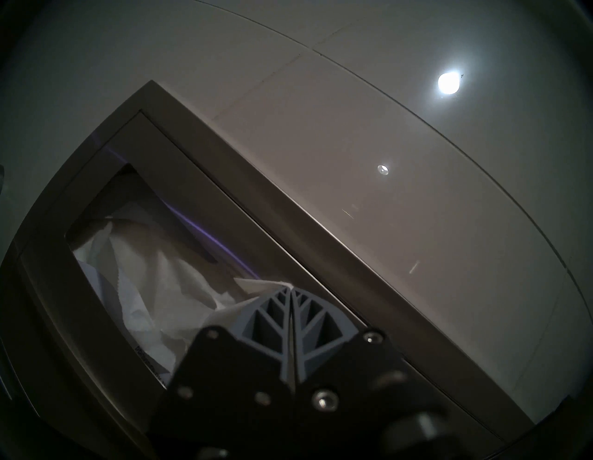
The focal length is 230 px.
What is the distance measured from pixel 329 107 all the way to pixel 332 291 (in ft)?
0.446

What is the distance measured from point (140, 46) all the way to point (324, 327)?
1.042 ft

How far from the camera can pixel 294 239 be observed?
0.136 metres

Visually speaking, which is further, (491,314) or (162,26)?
(162,26)

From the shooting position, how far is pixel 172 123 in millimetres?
160

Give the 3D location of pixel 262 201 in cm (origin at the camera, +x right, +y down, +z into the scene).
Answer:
(-1.9, -1.7, 14.3)

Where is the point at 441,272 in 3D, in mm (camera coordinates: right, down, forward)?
(96, 28, 136)

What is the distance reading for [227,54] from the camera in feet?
0.608

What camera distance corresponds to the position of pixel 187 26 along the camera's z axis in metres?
0.201

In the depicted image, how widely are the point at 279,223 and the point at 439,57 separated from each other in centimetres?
23.0

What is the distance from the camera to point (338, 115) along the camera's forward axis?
0.166 meters

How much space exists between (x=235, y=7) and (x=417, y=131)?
0.238 m

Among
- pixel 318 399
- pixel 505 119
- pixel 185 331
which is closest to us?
pixel 318 399

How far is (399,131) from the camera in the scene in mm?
162

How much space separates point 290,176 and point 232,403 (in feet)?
0.430

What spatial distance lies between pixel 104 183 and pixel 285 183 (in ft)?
0.449

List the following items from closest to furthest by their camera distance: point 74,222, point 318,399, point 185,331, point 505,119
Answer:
point 318,399 → point 185,331 → point 74,222 → point 505,119

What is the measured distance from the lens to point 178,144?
0.510 feet

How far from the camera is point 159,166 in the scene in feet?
0.497

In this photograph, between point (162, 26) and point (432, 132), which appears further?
point (162, 26)

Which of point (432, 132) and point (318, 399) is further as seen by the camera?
point (432, 132)

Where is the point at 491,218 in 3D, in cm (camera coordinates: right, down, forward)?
(14.4, -0.7, 14.3)

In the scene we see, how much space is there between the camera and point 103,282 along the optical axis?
0.437 feet
